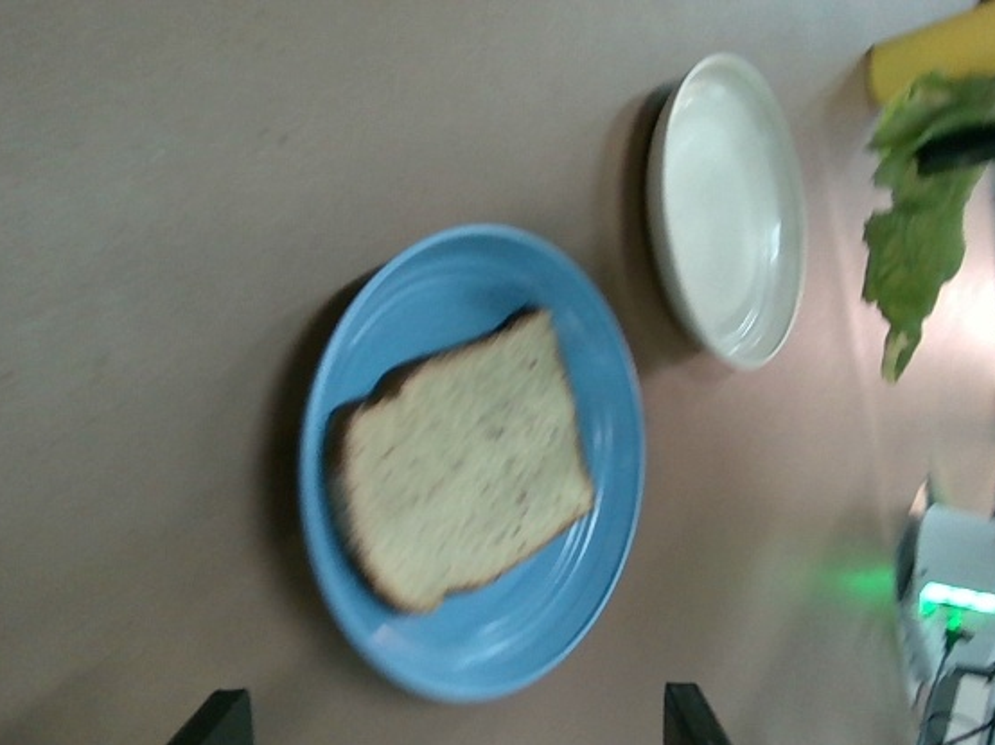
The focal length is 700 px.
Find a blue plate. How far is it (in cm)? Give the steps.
Position in the image: (448, 291)
Edge pixels: (472, 227), (472, 701)
Apparent span = 701 - 227 = 474 px
True span ≈ 19.9 cm
Depth = focal length × true span / apparent span = 700 × 19.9 / 474 = 29.4 cm
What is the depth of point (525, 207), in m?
0.351
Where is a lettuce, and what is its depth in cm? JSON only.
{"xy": [915, 241], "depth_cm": 37.7}
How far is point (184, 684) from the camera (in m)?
0.231
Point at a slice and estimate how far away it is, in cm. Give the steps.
Position in the image: (458, 467)
Edge pixels: (417, 362), (509, 565)
Apparent span = √((509 - 417)² + (565 - 362)²) = 223 px
True span ≈ 10.0 cm
Depth = focal length × true span / apparent span = 700 × 10.0 / 223 = 31.4 cm
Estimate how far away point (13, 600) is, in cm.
19.7
